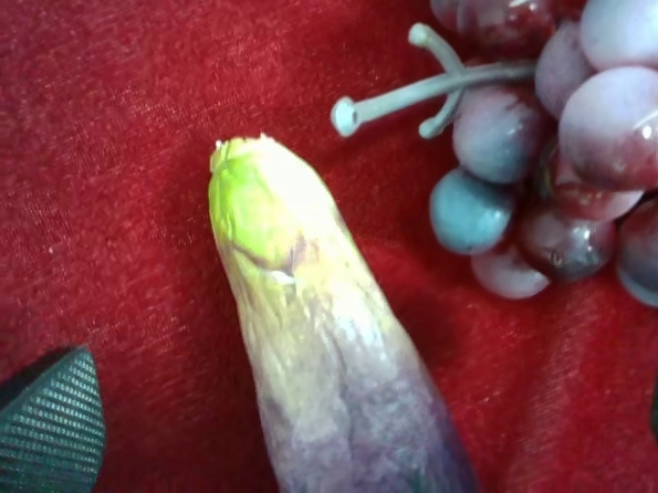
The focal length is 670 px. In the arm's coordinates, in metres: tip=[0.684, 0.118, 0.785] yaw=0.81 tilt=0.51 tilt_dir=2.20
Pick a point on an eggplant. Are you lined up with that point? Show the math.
Eggplant: at (355, 418)
Where the gripper would land: (375, 382)
Error right in the picture ≈ -0.004 m
Error up in the picture ≈ -0.006 m
Picture right, in the arm's axes = (cos(yaw), sin(yaw)) = (cos(0.81), sin(0.81)) = (0.689, 0.724)
Picture up, in the arm's axes = (-sin(yaw), cos(yaw)) = (-0.724, 0.689)
Move = error right × picture right + error up × picture up = -0.004 × (0.689, 0.724) + (-0.006) × (-0.724, 0.689) = (0.002, -0.007) m
New position = tip + move = (0.684, 0.118) + (0.002, -0.007) = (0.686, 0.111) m
Length of the move = √(0.002² + (-0.007)²) = 0.007 m
Lined up (within 0.02 m)? 0.007 < 0.02, so yes
